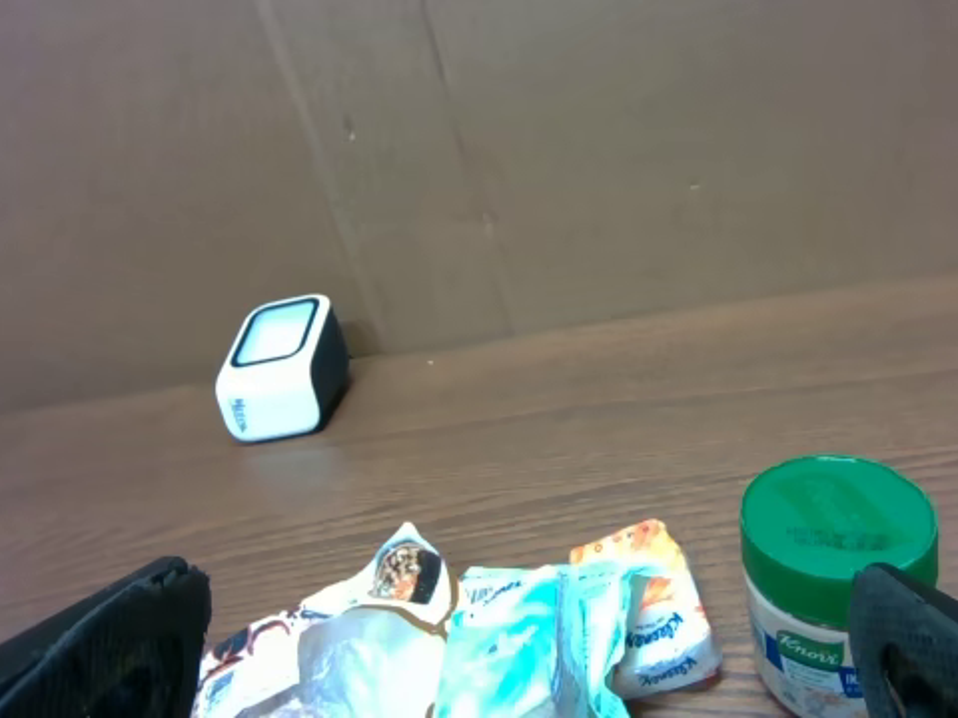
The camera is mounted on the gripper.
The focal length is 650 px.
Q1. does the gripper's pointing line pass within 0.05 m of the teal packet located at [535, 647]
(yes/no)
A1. no

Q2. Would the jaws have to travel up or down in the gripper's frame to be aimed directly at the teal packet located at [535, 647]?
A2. down

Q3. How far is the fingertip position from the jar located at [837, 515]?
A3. about 0.17 m

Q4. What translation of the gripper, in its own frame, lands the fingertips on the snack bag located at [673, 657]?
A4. right: 0.05 m / down: 0.15 m / forward: 0.12 m

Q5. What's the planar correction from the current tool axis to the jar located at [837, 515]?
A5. right: 0.10 m / down: 0.07 m

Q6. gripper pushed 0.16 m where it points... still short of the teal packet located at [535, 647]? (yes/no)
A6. no

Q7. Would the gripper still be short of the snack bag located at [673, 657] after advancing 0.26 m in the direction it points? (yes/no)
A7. no

